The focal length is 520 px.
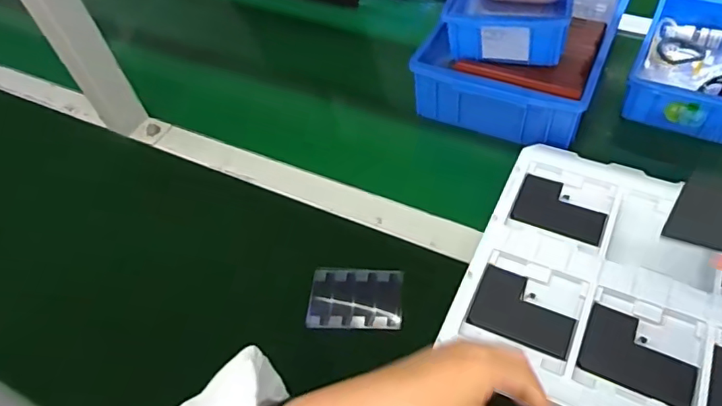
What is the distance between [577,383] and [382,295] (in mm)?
193

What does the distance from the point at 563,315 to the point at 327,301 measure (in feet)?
0.732

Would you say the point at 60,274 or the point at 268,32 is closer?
the point at 60,274

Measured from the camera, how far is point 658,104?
0.600 m

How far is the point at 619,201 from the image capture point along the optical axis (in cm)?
53.1

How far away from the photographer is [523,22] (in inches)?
21.49

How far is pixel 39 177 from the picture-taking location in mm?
765

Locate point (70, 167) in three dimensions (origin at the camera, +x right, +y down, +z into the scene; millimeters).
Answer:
(-434, -52, 796)

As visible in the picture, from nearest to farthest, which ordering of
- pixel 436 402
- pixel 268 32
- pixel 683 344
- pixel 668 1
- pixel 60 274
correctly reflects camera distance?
pixel 436 402
pixel 683 344
pixel 668 1
pixel 60 274
pixel 268 32

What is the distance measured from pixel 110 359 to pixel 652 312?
0.918m

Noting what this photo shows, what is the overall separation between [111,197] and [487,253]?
652mm

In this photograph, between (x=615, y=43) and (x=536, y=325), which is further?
(x=615, y=43)

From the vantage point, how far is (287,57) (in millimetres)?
1098

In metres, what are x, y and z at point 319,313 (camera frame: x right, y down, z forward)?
(-0.041, 0.109, 0.507)

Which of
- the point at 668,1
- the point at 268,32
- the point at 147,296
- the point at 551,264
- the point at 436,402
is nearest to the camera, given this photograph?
the point at 436,402

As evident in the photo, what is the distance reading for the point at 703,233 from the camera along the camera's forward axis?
0.401 meters

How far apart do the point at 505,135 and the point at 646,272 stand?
0.228 m

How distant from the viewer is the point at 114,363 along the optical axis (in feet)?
3.224

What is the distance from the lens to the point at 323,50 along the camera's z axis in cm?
110.5

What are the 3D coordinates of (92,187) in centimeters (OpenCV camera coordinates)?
(-42.3, -2.3, 83.8)

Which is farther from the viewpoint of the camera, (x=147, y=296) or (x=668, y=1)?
(x=147, y=296)

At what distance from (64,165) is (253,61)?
0.449m

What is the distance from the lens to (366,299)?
51.1 centimetres
